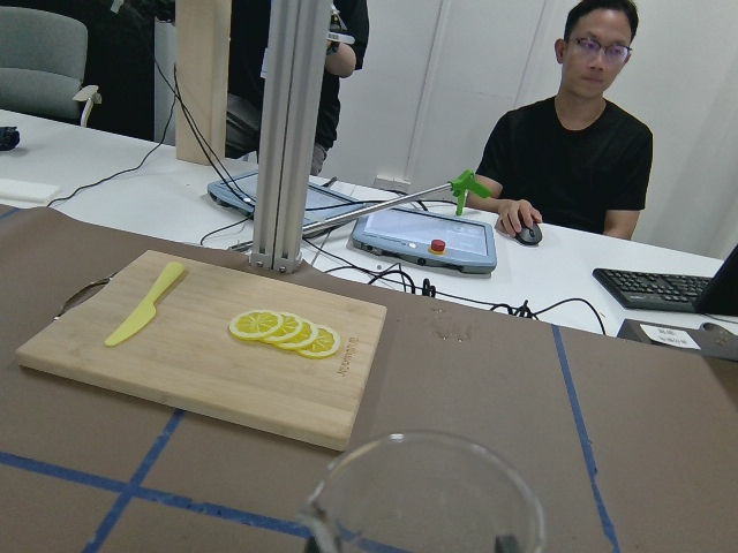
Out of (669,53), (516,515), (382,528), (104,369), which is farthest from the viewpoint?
(669,53)

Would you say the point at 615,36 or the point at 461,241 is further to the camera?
the point at 615,36

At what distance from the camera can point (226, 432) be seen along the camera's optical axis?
0.49 metres

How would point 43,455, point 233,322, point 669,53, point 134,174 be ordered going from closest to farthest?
point 43,455, point 233,322, point 134,174, point 669,53

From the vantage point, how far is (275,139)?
25.75 inches

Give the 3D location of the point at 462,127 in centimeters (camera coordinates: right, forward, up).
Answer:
(43.3, 249.9, 69.2)

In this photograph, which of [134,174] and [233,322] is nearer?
[233,322]

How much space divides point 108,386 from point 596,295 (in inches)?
35.90

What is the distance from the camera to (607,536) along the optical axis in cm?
45.5

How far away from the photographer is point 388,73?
2430 millimetres

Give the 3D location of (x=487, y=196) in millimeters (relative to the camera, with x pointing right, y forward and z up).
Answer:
(297, 1358, 200)

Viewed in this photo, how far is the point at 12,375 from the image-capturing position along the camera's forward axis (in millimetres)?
503

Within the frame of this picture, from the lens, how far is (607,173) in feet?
4.82

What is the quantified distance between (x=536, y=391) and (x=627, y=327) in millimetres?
332

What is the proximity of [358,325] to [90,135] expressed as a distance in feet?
3.78

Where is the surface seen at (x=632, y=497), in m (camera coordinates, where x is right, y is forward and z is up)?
(0.246, 0.498, -0.209)

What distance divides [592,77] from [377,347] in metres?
1.12

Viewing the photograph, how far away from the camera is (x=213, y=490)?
433 millimetres

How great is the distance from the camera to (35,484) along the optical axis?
0.41m

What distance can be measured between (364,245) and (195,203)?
0.39 meters

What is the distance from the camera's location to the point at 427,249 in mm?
1070

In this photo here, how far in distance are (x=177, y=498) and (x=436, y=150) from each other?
2330 millimetres

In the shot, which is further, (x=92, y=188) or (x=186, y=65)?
(x=186, y=65)
